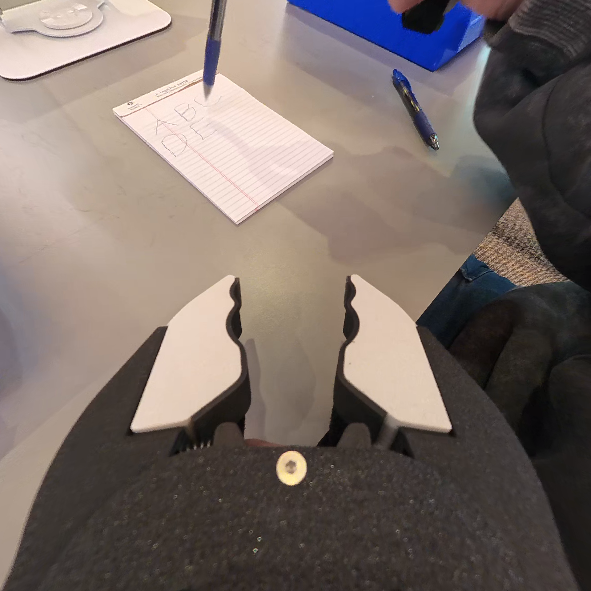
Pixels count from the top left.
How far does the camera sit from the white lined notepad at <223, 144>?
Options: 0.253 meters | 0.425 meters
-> 0.253 meters
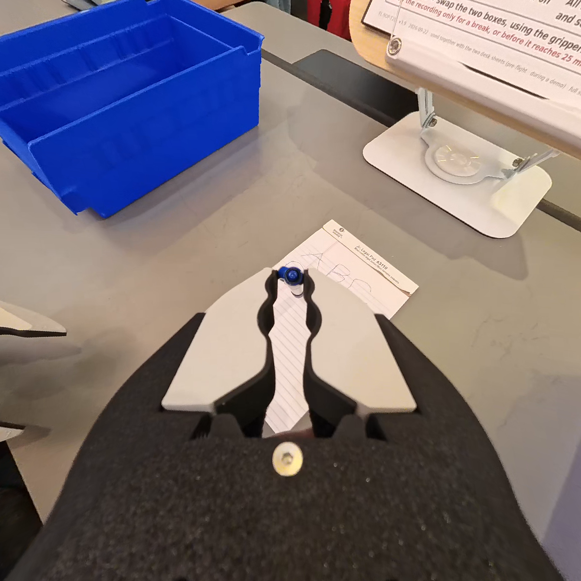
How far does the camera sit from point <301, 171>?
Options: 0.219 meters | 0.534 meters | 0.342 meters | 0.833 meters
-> 0.342 meters
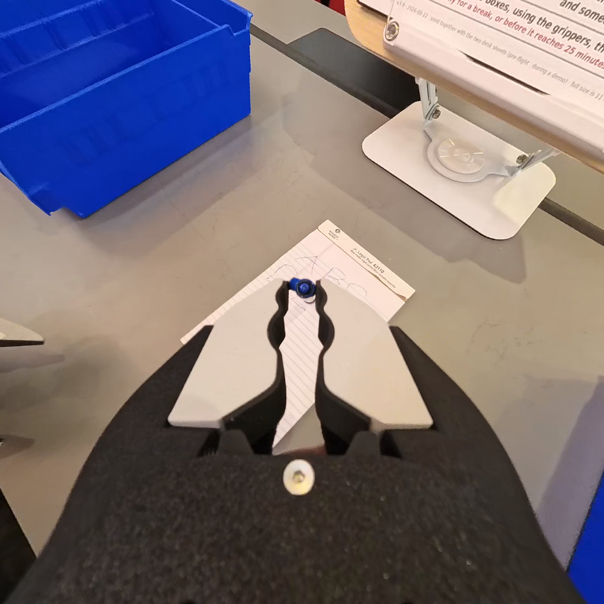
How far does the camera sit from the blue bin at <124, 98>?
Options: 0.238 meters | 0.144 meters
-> 0.238 meters
